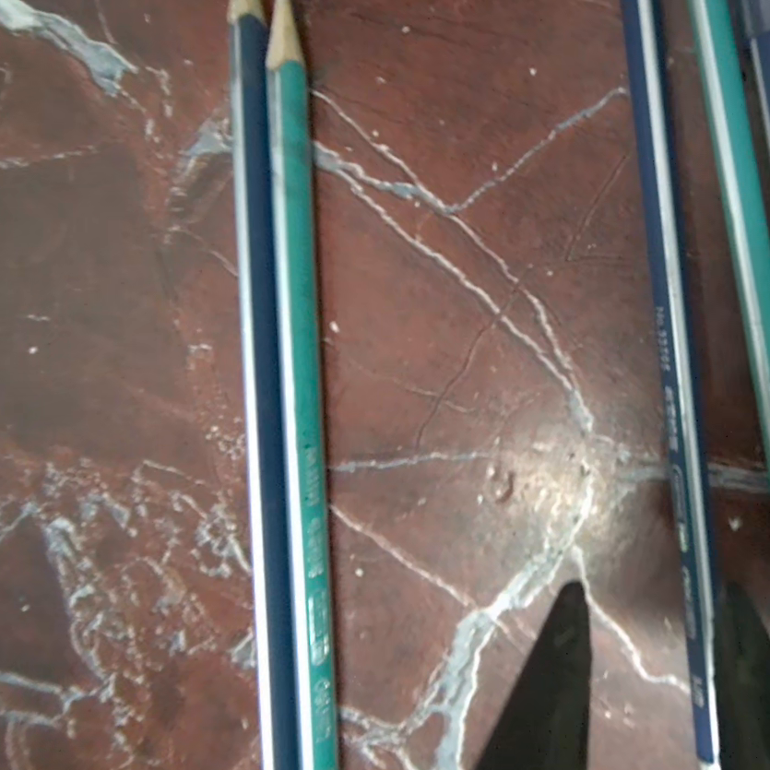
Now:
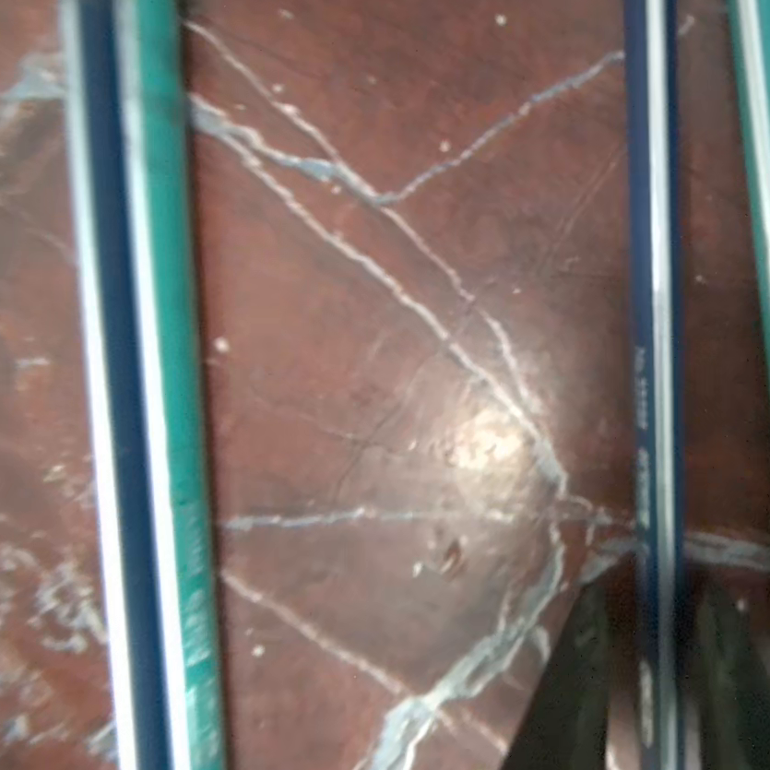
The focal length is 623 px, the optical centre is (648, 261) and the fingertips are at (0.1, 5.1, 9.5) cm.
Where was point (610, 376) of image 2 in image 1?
[622, 336]
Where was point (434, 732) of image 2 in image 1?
[496, 639]
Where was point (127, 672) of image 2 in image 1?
[264, 584]
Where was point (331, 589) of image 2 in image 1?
[414, 519]
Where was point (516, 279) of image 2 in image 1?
[549, 264]
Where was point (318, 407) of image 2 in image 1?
[404, 371]
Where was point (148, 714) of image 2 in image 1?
[279, 619]
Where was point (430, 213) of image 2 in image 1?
[485, 218]
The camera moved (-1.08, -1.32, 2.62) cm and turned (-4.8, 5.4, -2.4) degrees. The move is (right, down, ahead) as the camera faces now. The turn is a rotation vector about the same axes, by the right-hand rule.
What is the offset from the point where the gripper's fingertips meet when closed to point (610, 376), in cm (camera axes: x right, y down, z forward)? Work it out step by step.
In image 1: (622, 336)
Lens distortion: small
With the camera's turn undone = (622, 336) rotated by (4.8, -5.4, 2.4) degrees = (561, 281)
Shift in y = 281 - 376 = -95 px
Pixels from centre = 281 - 261 = 20 px
Depth = (focal length * move down - pixels from centre * move ahead) / shift = (623 * (-1.32) - 20 * 2.62) / (-95) = (-822.36 - 52.4) / (-95) = -874.76 / (-95) = 9.2 cm
Right of the camera = (x - centre x) * depth / focal length = (610 - 648) * 9.2 / 623 = -0.6 cm
Down from the camera = (y - centre y) * depth / focal length = (376 - 261) * 9.2 / 623 = 1.7 cm
Offset = (right, down, depth) - fingertips = (-0.6, 1.7, 9.2) - (0.1, 5.1, 9.5) = (-0.7, -3.4, -0.3) cm
Between the fingers? no
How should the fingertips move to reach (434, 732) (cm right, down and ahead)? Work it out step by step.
In image 1: (496, 639)
Lens distortion: small
With the camera's turn undone = (496, 639) rotated by (4.8, -5.4, 2.4) degrees = (426, 573)
Shift in y = 573 - 732 = -159 px
Pixels from centre = 573 - 261 = 312 px
Depth = (focal length * move down - pixels from centre * move ahead) / shift = (623 * (-1.32) - 312 * 2.62) / (-159) = (-822.36 - 817.44) / (-159) = -1639.8 / (-159) = 10.3 cm
Right of the camera: about -3.5 cm
Down from the camera: about 7.3 cm
Offset = (right, down, depth) - fingertips = (-3.5, 7.3, 10.3) - (0.1, 5.1, 9.5) = (-3.6, 2.2, 0.8) cm
Between the fingers? no
